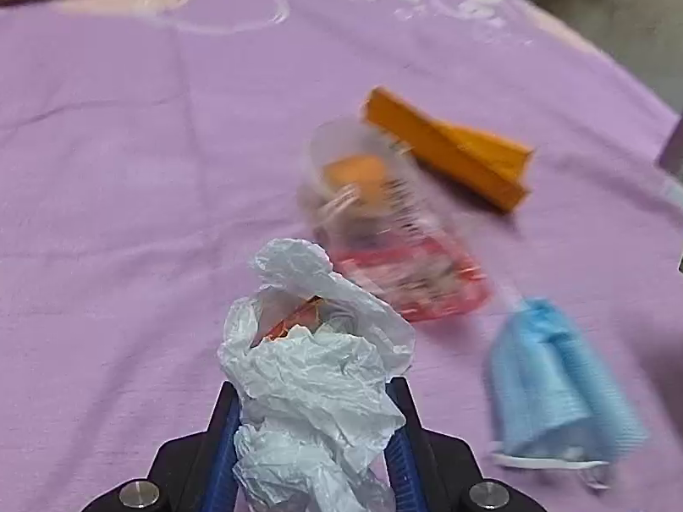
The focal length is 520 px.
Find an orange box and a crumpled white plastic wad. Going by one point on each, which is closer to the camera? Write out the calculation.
Orange box: at (450, 146), depth ≈ 27.6 cm
Crumpled white plastic wad: at (315, 366), depth ≈ 10.6 cm
Compare the depths: 10.6 < 27.6
Closer: crumpled white plastic wad
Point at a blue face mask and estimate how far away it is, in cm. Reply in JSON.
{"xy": [560, 392], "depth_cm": 16.8}
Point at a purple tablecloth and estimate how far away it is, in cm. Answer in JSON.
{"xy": [61, 129], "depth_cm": 27.6}
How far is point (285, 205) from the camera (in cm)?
26.0
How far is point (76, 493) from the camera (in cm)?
14.5
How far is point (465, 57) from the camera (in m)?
0.461
